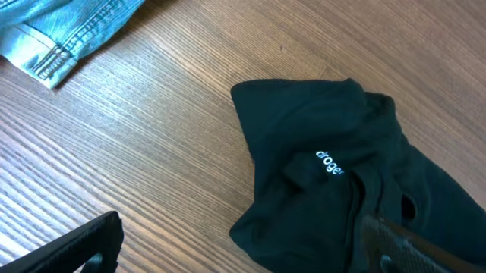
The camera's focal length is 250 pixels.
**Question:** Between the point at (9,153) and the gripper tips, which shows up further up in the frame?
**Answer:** In the frame, the point at (9,153) appears further up.

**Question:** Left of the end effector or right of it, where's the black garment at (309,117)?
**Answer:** I'm going with right.

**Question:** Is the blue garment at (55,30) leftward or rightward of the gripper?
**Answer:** Going by the photo, left.

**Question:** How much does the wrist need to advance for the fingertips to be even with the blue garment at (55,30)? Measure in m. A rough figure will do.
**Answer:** About 0.15 metres along the axis.

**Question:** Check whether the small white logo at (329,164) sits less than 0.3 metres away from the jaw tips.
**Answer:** Yep.

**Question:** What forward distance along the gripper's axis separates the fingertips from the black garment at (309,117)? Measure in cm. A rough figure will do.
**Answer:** It's 14 centimetres.

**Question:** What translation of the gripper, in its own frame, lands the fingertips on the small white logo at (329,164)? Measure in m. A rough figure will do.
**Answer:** The gripper should go 0.08 metres right, 0.05 metres down and 0.13 metres forward.

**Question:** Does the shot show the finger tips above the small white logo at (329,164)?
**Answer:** Nope.

